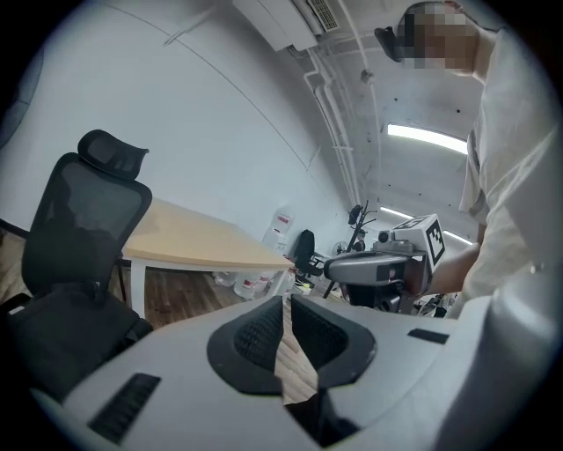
Need depth of point [275, 166] from the camera. -> The depth is 1.81 m.
How far does point [226, 132] lie from the point of view of this shot? -> Estimated at 1.16 m.
For the log: distance between point [289, 148] and point [275, 166]? -> Close to 0.39 m.
What depth would a depth sensor at the camera report for point [397, 299]? -> The depth is 0.15 m.
Which is closer to where the photo was taken from, point [289, 148] or point [217, 163]? -> The nearer one is point [217, 163].
Which is further off, point [362, 147] or point [274, 208]? -> My answer is point [362, 147].
How far apart are point [226, 132] and point [274, 208] in real space, point to point? -> It comes to 1.26 m.
